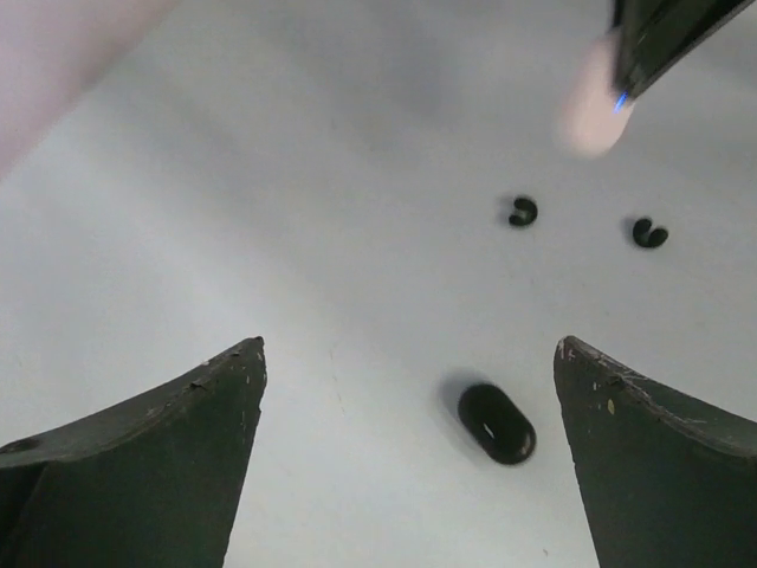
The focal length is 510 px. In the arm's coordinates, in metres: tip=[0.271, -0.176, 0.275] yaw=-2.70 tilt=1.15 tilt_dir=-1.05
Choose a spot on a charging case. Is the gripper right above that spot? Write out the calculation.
Charging case: pixel (496, 421)
Going straight down, the gripper lands at: (465, 396)
Offset right in the picture ~ 0.021 m
Offset up in the picture ~ -0.019 m
Picture right, in the arm's axes = (cos(yaw), sin(yaw)) = (cos(-2.70), sin(-2.70)) = (-0.904, -0.427)
Picture up, in the arm's axes = (-sin(yaw), cos(yaw)) = (0.427, -0.904)
Move = offset right * picture right + offset up * picture up = 0.021 * (-0.904, -0.427) + (-0.019) * (0.427, -0.904) = (-0.027, 0.008) m
Goal = tip + move = (0.271, -0.176) + (-0.027, 0.008) = (0.244, -0.168) m
Length of the move = sqrt((-0.027)**2 + 0.008**2) = 0.028 m
Lined up (within 0.02 m)? 0.028 >= 0.02, so no
